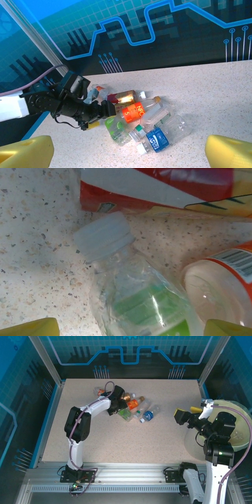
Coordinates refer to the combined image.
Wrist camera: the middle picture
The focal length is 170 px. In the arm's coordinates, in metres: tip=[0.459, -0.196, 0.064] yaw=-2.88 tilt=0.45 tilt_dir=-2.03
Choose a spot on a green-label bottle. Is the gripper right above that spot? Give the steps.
Green-label bottle: at (133, 291)
Going straight down, the gripper lands at: (131, 327)
Error right in the picture ~ 0.001 m
Error up in the picture ~ 0.020 m
Picture right, in the arm's axes = (cos(yaw), sin(yaw)) = (cos(-2.88), sin(-2.88)) = (-0.966, -0.259)
Picture up, in the arm's axes = (-sin(yaw), cos(yaw)) = (0.259, -0.966)
Move = error right * picture right + error up * picture up = 0.001 * (-0.966, -0.259) + 0.020 * (0.259, -0.966) = (0.004, -0.020) m
Goal = tip + move = (0.459, -0.196) + (0.004, -0.020) = (0.463, -0.216) m
Length of the move = sqrt(0.004**2 + (-0.020)**2) = 0.02040 m
Lined up (within 0.02 m)? 0.02040 >= 0.02, so no
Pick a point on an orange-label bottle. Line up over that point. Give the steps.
Orange-label bottle: at (234, 287)
Going straight down, the gripper lands at: (131, 327)
Error right in the picture ~ 0.059 m
Error up in the picture ~ 0.020 m
Picture right, in the arm's axes = (cos(yaw), sin(yaw)) = (cos(-2.88), sin(-2.88)) = (-0.966, -0.259)
Picture up, in the arm's axes = (-sin(yaw), cos(yaw)) = (0.259, -0.966)
Move = error right * picture right + error up * picture up = 0.059 * (-0.966, -0.259) + 0.020 * (0.259, -0.966) = (-0.052, -0.035) m
Goal = tip + move = (0.459, -0.196) + (-0.052, -0.035) = (0.407, -0.231) m
Length of the move = sqrt((-0.052)**2 + (-0.035)**2) = 0.063 m
Lined up before moving (within 0.02 m)? 0.063 >= 0.02, so no
